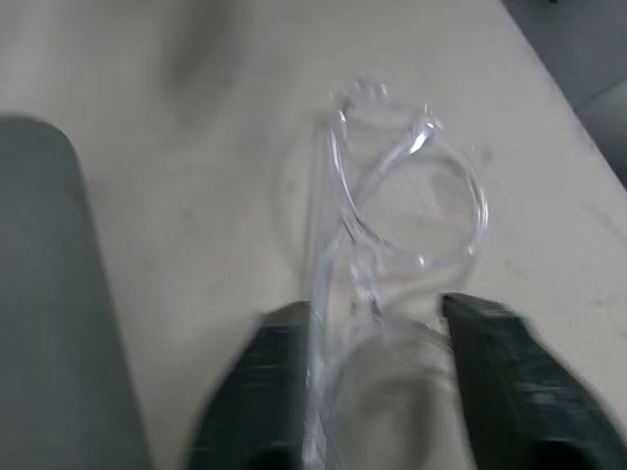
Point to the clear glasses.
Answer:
[407, 209]

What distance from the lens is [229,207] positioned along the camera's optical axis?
5.30 inches

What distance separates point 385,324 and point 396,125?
6.1 cm

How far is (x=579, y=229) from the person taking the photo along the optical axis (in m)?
0.13

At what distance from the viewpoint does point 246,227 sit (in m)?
0.13

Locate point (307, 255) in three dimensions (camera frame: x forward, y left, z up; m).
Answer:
(0.127, 0.001, -0.005)

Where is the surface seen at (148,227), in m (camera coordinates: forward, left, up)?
(0.132, 0.044, 0.002)

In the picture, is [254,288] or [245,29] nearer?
[254,288]

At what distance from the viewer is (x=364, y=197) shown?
13.4 cm

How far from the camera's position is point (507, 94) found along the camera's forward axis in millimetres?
148

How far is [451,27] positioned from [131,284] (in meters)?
0.13

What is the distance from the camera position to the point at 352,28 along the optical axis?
0.528 ft

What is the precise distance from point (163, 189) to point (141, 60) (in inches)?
1.97

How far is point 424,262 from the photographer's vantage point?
0.13m

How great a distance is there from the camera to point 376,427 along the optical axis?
106mm

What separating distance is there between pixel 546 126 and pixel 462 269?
0.05 meters

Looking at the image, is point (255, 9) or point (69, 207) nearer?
point (69, 207)
